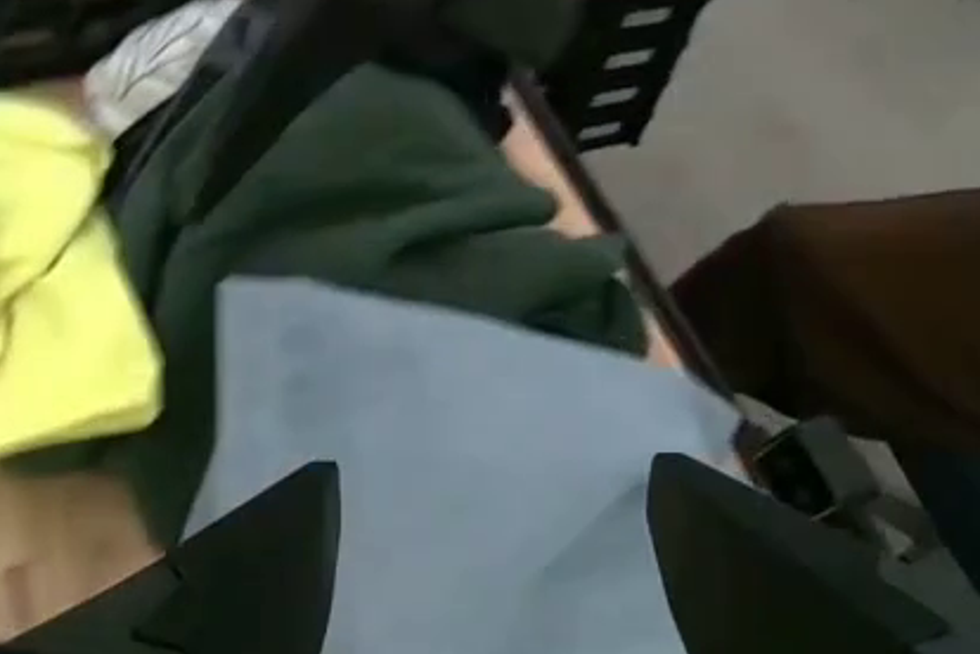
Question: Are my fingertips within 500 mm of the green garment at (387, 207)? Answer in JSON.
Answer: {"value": true}

